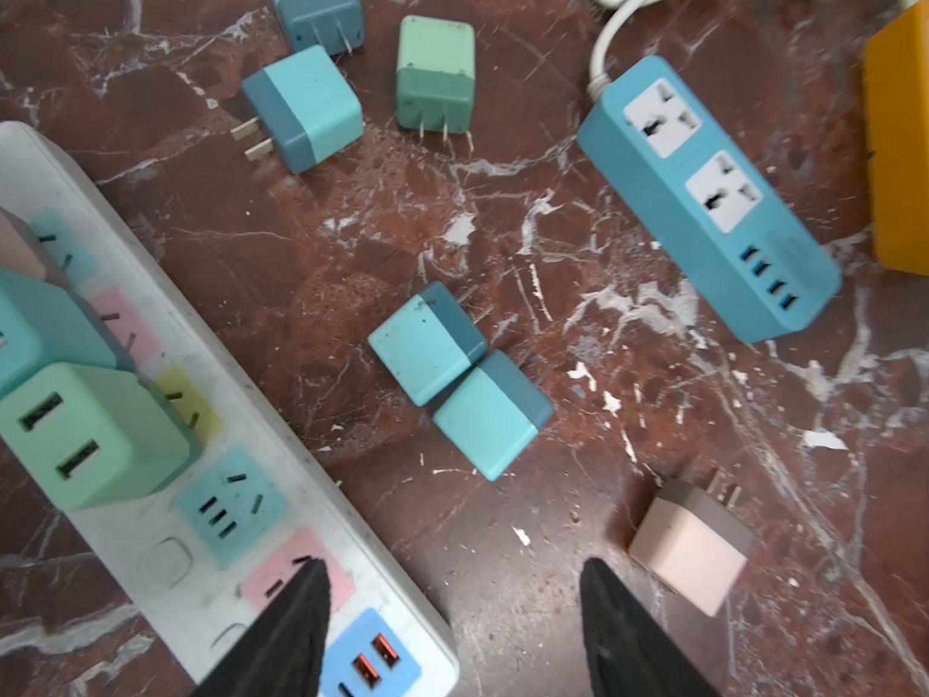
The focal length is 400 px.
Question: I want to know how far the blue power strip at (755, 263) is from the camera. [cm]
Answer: 21.5

